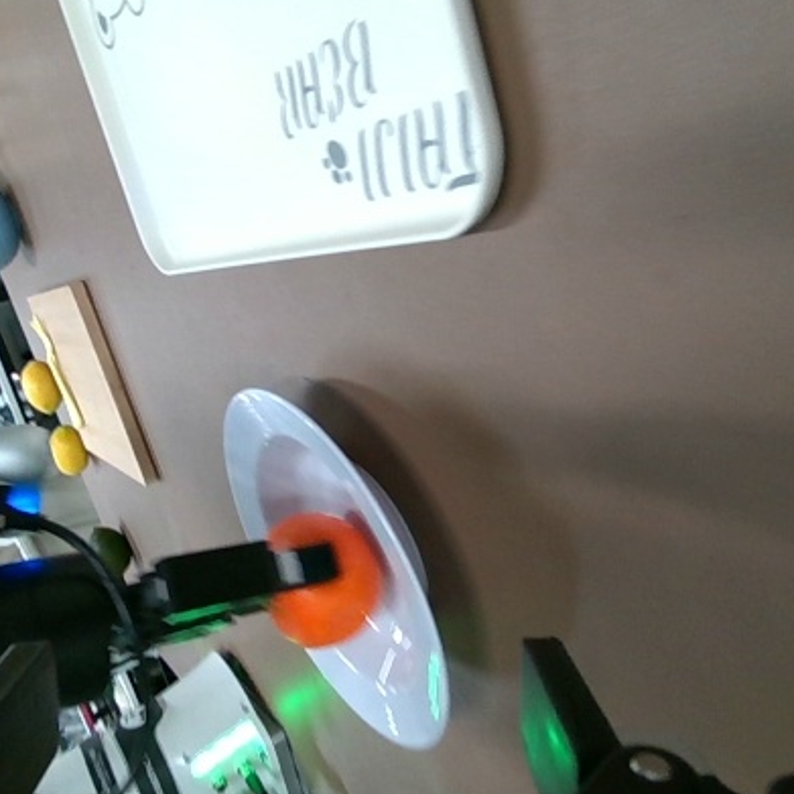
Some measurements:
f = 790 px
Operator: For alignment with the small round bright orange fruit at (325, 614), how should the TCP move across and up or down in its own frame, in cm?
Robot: right 0.4, then down 11.0
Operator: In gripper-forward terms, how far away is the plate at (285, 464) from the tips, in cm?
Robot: 31.4
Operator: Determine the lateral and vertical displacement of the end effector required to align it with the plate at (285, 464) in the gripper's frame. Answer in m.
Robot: left 0.021, then down 0.037
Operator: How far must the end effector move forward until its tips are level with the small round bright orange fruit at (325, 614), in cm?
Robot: 26.3
